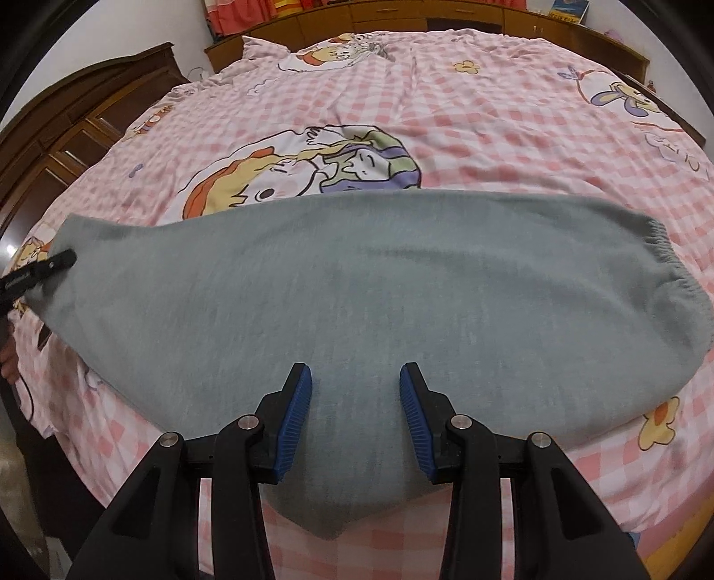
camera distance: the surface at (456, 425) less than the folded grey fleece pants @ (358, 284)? yep
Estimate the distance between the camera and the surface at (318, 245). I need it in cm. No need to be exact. In camera coordinates, the surface at (318, 245) has a depth of 18cm.
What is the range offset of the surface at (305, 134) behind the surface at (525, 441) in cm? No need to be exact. Relative to the surface at (525, 441), the surface at (305, 134) is further back by 24cm.
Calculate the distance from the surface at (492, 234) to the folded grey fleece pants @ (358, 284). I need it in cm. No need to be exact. A straight line from the surface at (492, 234) to the folded grey fleece pants @ (358, 284) would be 10cm long.
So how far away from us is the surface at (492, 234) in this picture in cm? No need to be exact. The surface at (492, 234) lies at roughly 16cm from the camera.
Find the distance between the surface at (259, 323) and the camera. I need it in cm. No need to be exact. The depth of the surface at (259, 323) is 16cm.
